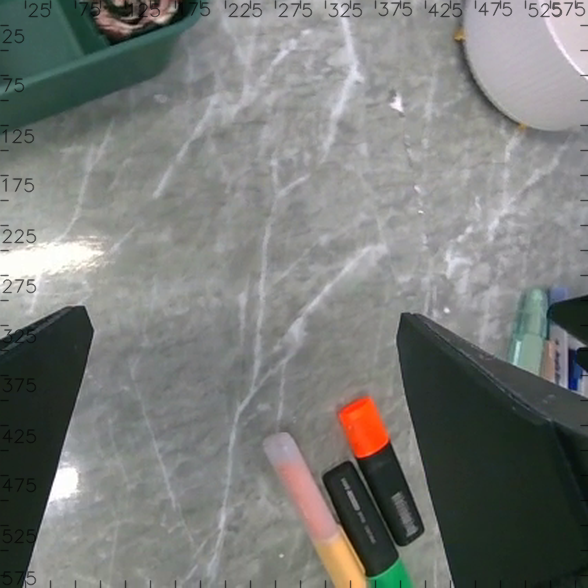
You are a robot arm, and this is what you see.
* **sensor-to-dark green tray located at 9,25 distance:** 13.1 inches
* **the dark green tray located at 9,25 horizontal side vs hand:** Left
